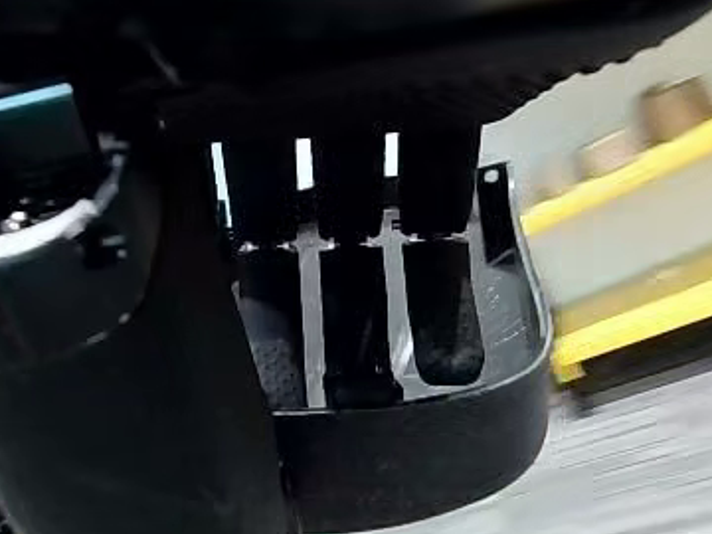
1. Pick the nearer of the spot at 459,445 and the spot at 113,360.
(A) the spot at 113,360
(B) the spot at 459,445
A
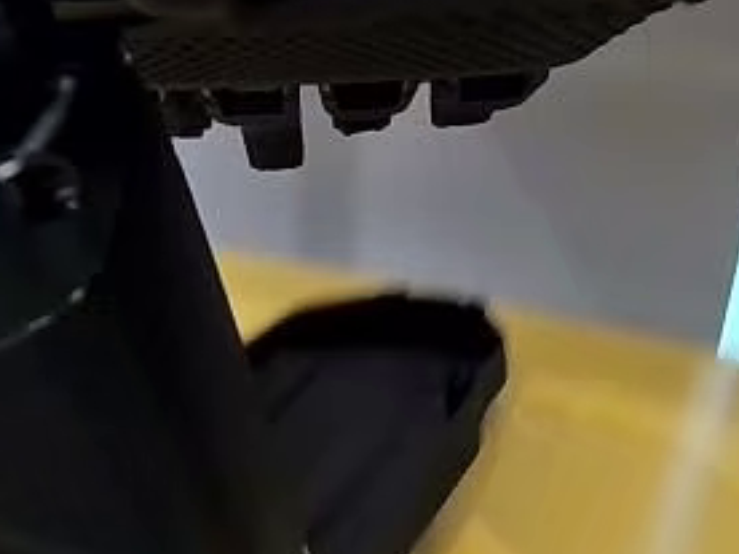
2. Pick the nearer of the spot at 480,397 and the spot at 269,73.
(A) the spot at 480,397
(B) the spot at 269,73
B
